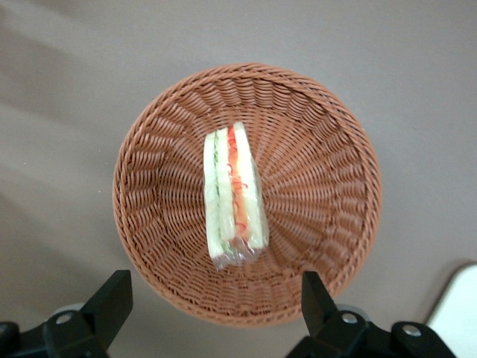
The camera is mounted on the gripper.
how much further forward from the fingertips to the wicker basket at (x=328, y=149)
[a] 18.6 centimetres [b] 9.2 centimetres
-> a
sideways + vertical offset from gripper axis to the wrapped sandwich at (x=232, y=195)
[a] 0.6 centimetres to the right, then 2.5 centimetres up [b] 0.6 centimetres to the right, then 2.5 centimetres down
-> a
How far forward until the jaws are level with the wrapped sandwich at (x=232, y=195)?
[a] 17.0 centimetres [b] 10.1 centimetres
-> b
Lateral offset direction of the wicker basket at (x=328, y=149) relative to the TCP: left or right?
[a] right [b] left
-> a
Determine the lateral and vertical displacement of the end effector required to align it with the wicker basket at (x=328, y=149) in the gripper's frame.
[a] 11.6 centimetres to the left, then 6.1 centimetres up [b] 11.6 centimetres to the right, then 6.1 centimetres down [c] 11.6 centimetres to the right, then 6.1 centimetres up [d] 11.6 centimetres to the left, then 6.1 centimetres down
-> c
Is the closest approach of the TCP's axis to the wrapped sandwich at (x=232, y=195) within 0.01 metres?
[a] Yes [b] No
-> b
